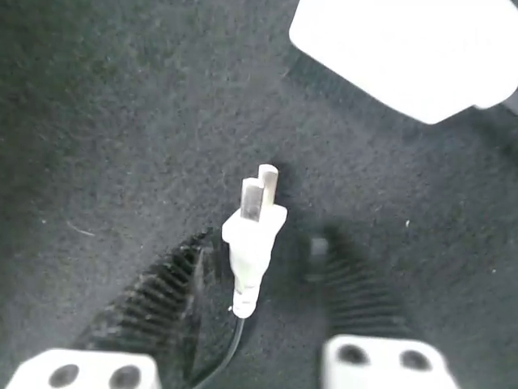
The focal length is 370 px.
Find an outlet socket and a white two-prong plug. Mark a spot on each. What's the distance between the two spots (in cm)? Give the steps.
Outlet socket: at (405, 49), depth ≈ 8.9 cm
White two-prong plug: at (252, 231), depth ≈ 10.9 cm
Gap in the image plane ≈ 5.9 cm
Depth gap = 10.9 − 8.9 = 2.0 cm
Total distance = √(gap in the image plane² + depth gap²) = √(5.9² + 2.0²) = 6.2 cm
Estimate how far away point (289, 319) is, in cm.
14.2
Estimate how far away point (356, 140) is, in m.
0.114
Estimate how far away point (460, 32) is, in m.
0.084
